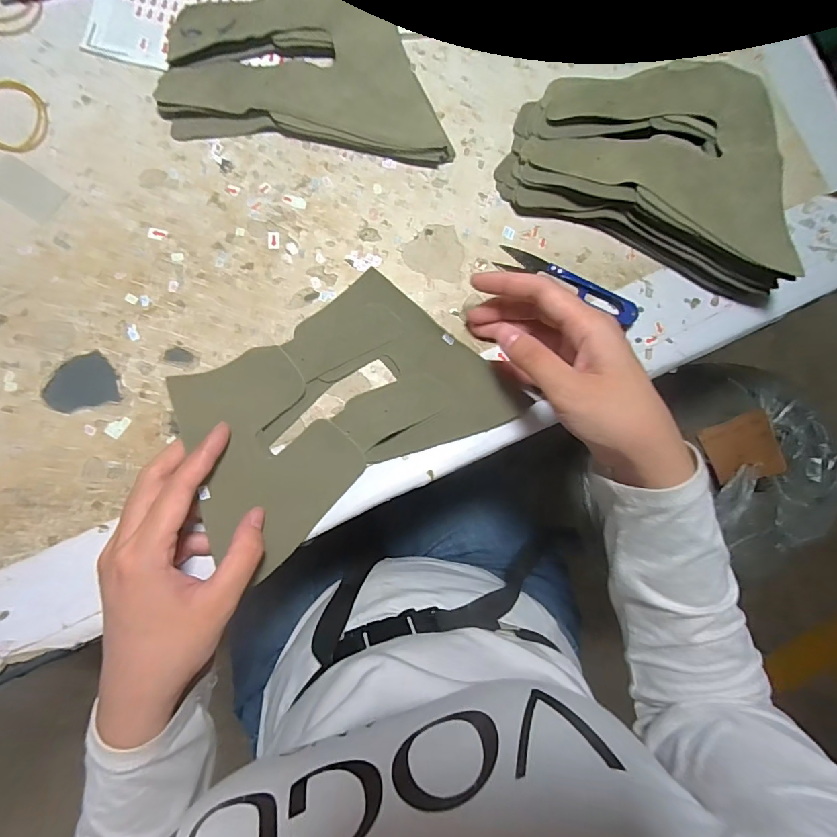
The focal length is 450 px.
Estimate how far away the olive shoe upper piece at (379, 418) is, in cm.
28.6
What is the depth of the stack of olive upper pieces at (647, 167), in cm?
31.1
